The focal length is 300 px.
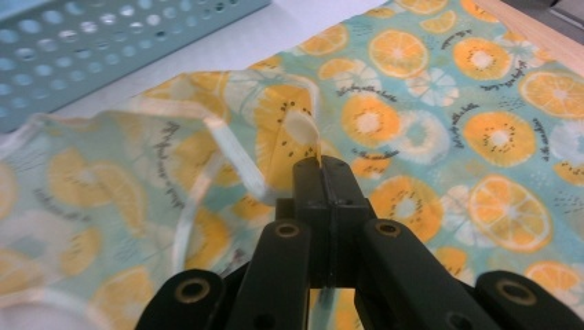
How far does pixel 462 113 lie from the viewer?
0.740 ft

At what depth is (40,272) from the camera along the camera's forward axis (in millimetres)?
182

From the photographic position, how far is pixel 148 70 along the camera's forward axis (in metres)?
0.26

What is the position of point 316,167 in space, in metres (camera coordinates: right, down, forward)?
(0.011, 0.001, 0.128)

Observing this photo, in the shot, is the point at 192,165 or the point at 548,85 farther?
the point at 548,85

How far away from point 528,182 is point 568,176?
2.8cm

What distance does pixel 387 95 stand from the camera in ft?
0.78

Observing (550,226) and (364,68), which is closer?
(550,226)

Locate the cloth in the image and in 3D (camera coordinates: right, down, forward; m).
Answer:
(441, 129), at (0.111, -0.026, 0.220)

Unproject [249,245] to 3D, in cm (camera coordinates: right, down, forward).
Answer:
(-2.6, 5.0, 18.7)

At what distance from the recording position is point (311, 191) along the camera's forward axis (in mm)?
94

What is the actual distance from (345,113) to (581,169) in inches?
6.48

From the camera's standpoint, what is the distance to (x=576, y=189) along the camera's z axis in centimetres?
19.6

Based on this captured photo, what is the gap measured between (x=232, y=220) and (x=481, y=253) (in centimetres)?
15.6

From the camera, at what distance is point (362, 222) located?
83 millimetres

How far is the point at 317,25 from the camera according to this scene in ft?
0.94

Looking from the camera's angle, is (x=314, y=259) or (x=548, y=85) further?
(x=548, y=85)

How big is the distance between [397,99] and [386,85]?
0.02 m
